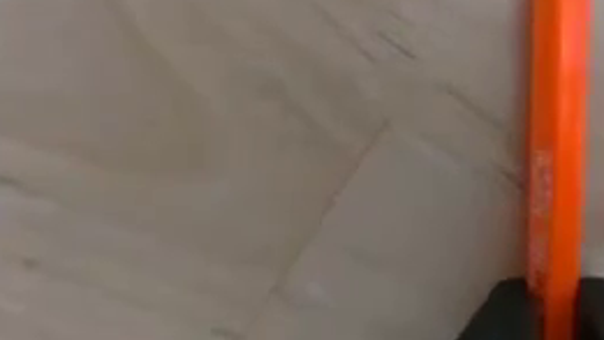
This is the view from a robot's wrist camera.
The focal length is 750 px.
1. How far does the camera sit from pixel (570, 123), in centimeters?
7.8 cm
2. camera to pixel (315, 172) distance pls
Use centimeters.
7.6 cm
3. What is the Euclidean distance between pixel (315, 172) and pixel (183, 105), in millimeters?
14 mm
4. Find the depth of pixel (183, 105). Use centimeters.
7.3 cm
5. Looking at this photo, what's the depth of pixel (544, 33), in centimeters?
7.4 cm
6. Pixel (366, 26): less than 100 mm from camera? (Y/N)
Y
